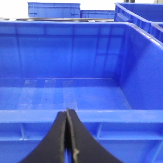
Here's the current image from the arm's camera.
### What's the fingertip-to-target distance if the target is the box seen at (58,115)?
1.7 centimetres

